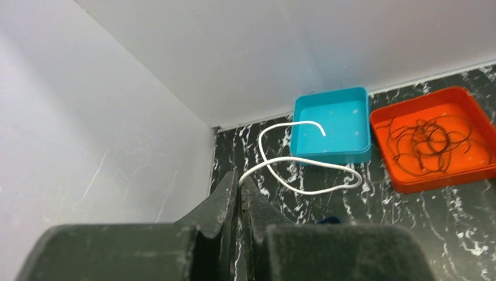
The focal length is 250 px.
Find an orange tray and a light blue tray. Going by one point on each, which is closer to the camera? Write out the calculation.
Orange tray: at (436, 124), depth: about 54.8 cm
Light blue tray: at (336, 108), depth: about 69.0 cm
Depths: 54.8 < 69.0
Closer to the camera: orange tray
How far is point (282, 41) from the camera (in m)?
0.59
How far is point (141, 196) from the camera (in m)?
0.58
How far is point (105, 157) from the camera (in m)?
0.52
